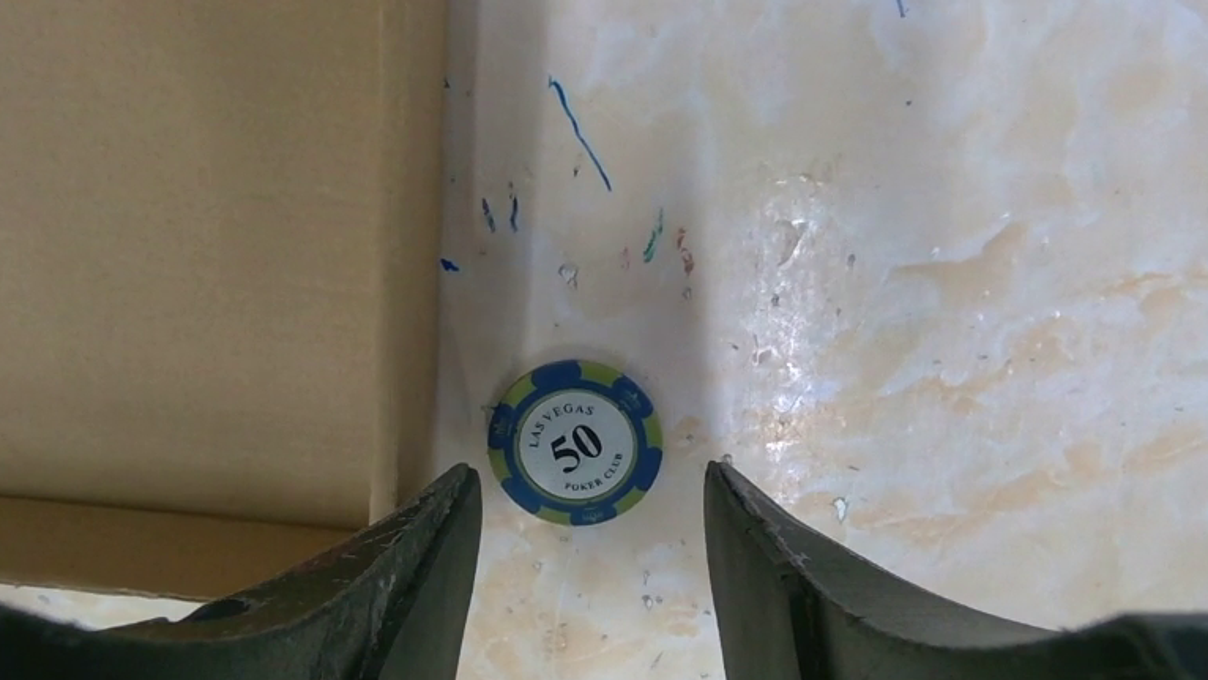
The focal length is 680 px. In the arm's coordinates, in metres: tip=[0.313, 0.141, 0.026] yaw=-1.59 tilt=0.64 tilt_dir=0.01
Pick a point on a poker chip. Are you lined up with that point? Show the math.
Poker chip: pixel (574, 426)
Spot straight below the gripper: (594, 461)
Offset right in the picture ≈ -0.004 m
Offset up in the picture ≈ 0.009 m
Picture right, in the arm's axes = (cos(yaw), sin(yaw)) = (cos(-1.59), sin(-1.59)) = (-0.019, -1.000)
Picture up, in the arm's axes = (-sin(yaw), cos(yaw)) = (1.000, -0.019)
Move = offset right × picture right + offset up × picture up = -0.004 × (-0.019, -1.000) + 0.009 × (1.000, -0.019) = (0.009, 0.004) m
Goal = tip + move = (0.313, 0.141) + (0.009, 0.004) = (0.322, 0.145) m
Length of the move = √(0.009² + 0.004²) = 0.010 m
Lined up (within 0.02 m)? 0.010 < 0.02, so yes
